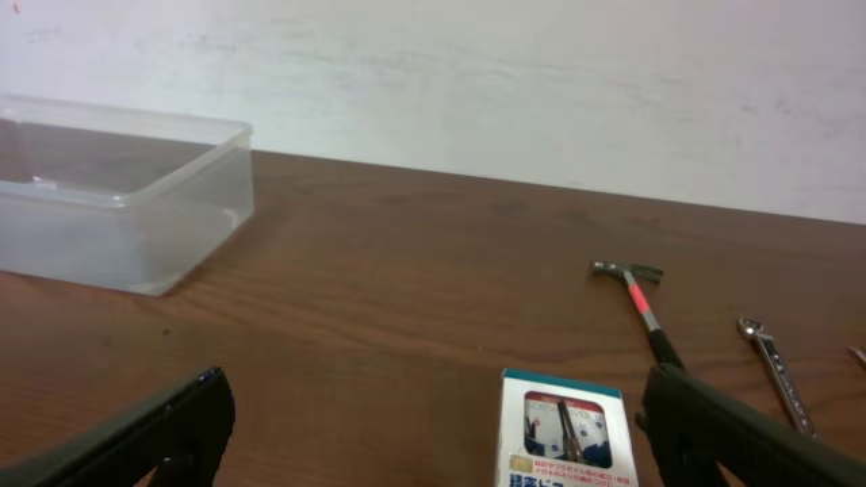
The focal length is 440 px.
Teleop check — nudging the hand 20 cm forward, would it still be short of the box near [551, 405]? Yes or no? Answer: no
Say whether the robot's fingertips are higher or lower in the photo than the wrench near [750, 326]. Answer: lower
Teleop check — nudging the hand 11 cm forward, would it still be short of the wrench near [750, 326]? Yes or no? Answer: yes
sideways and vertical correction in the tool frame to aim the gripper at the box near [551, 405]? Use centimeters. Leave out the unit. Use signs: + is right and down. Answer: (7.6, 13.6)
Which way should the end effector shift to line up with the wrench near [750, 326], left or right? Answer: right
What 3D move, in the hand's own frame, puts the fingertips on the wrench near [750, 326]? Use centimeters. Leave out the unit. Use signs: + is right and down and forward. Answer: (27.3, 15.0, 23.9)
